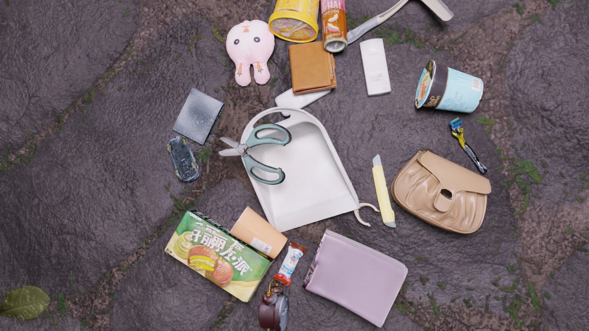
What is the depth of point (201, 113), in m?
1.06
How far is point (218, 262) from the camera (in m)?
0.98
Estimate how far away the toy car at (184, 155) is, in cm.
105.6
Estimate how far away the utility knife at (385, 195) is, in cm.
98.8
